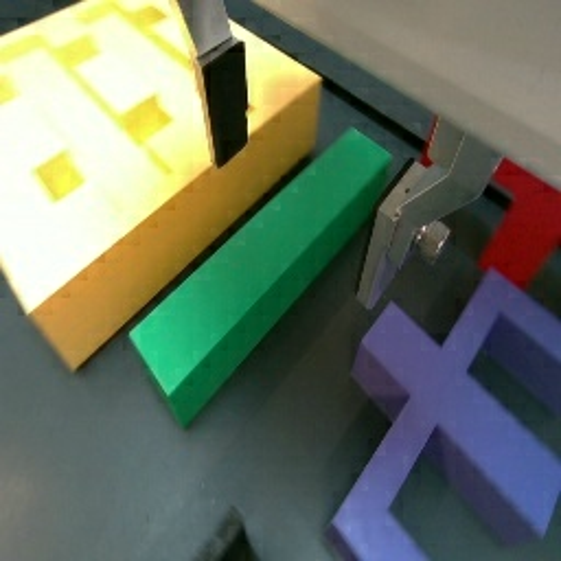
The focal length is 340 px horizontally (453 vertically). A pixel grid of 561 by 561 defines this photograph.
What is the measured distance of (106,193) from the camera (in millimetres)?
208

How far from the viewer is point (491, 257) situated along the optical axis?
9.56 inches

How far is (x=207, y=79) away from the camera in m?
0.138

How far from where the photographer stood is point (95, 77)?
0.865 feet

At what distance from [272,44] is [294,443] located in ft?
1.084

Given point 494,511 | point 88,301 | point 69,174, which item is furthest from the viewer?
point 69,174

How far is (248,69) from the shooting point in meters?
0.271

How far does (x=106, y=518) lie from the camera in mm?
173

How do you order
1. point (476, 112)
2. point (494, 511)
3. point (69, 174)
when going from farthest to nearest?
point (69, 174) > point (494, 511) > point (476, 112)

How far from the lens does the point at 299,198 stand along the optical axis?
0.230m

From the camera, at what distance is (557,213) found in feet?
0.656

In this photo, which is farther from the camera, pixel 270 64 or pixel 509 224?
pixel 270 64

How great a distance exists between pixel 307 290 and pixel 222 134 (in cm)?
11.2

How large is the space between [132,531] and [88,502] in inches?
1.06

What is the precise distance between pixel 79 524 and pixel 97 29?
299mm

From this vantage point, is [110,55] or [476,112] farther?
[110,55]

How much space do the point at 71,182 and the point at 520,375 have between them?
0.296 m

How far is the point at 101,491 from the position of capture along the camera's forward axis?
0.587 ft

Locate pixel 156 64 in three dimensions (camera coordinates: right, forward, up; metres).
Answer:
(-0.098, 0.284, 0.135)

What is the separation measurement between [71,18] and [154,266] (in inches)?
8.79

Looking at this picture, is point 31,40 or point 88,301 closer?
point 88,301

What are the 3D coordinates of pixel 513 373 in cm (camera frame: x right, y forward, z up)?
(14.9, 21.1, -4.4)

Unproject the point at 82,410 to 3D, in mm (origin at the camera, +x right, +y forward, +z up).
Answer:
(-112, 198, -57)
